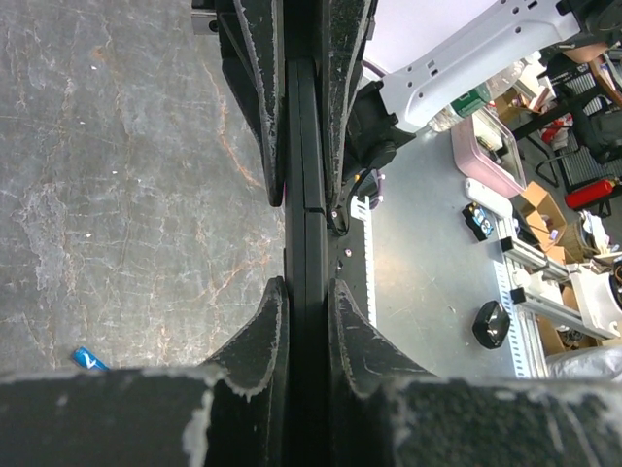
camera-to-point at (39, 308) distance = 33 cm
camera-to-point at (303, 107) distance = 14 cm
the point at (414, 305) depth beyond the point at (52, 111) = 22 cm
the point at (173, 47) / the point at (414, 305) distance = 48 cm
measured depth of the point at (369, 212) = 64 cm
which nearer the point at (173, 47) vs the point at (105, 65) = the point at (105, 65)
